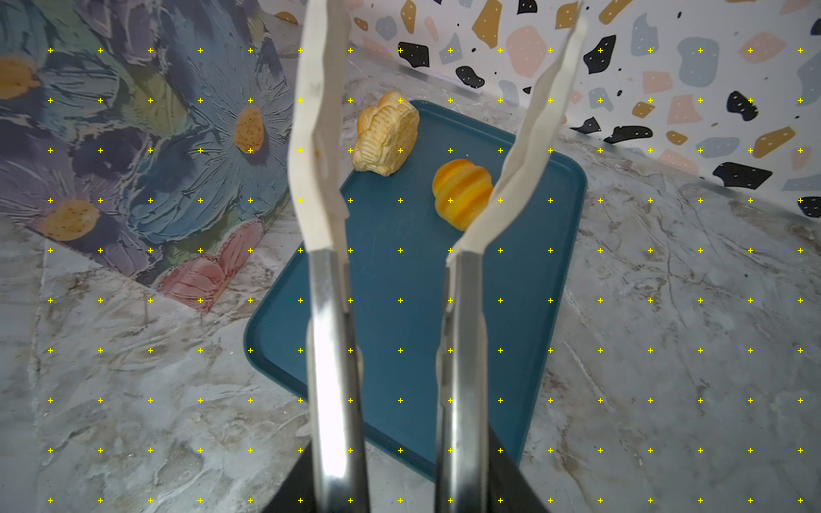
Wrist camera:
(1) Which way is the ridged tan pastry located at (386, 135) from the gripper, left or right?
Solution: To bring the tool in line with the ridged tan pastry located at (386, 135), nudge it left.
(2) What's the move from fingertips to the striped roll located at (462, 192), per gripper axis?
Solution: For the tool tip to get to the striped roll located at (462, 192), move it 6.4 centimeters right, 0.6 centimeters up and 23.1 centimeters forward.
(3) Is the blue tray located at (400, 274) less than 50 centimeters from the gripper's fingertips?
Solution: yes
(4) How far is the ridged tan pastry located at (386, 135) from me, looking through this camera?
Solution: The camera's distance to the ridged tan pastry located at (386, 135) comes out to 29.8 centimeters.
